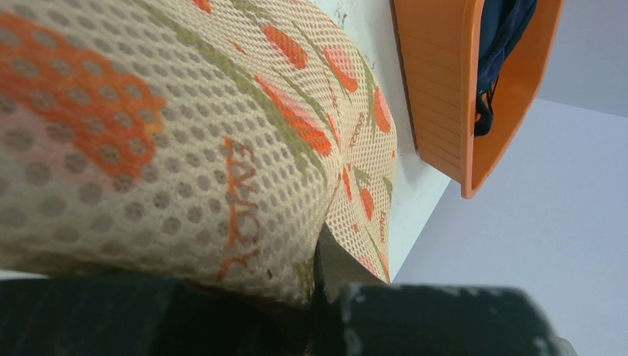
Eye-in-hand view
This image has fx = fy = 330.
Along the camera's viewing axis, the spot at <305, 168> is 8.8 cm out.
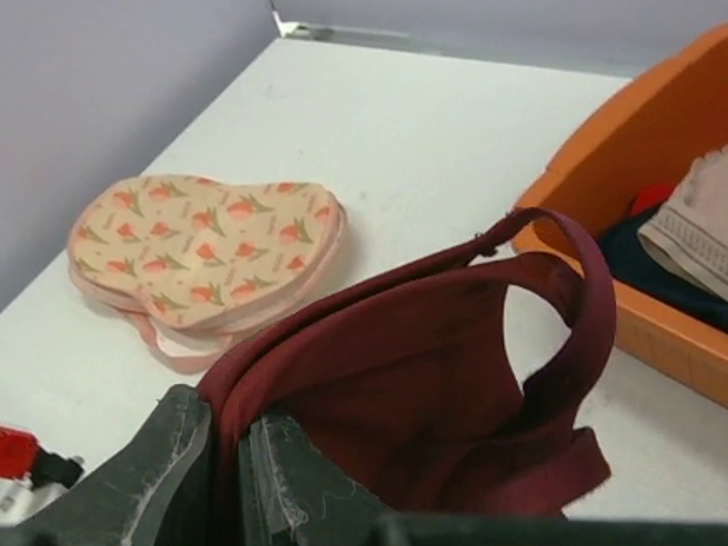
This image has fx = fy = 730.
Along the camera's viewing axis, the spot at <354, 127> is 82.0 cm out.
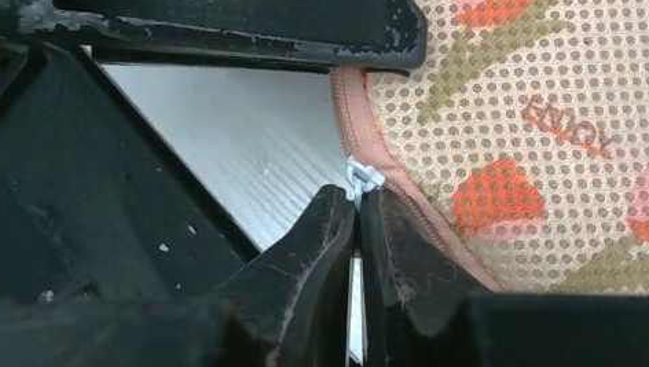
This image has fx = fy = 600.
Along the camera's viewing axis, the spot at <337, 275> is 10.4 cm out.
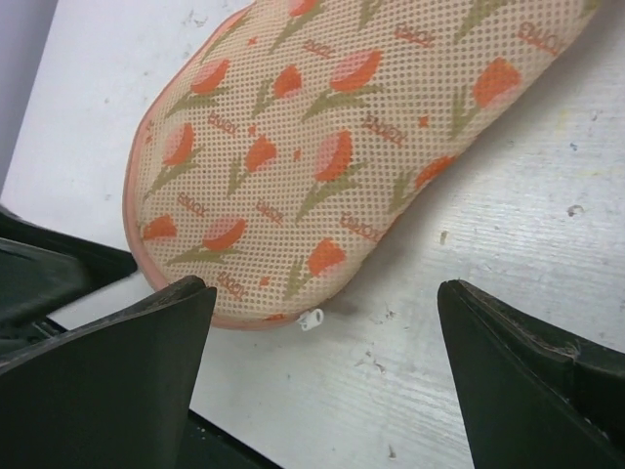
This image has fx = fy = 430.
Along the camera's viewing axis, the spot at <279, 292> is 22.0 cm out.
